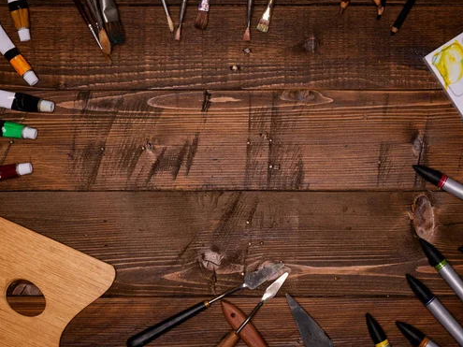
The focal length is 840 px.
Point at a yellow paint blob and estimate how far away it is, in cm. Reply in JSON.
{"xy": [451, 63], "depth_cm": 100.3}
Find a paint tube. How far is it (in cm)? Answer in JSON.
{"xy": [13, 100], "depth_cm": 98.7}
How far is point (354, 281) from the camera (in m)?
0.995
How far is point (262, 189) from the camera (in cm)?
99.6
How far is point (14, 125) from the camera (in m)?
0.982
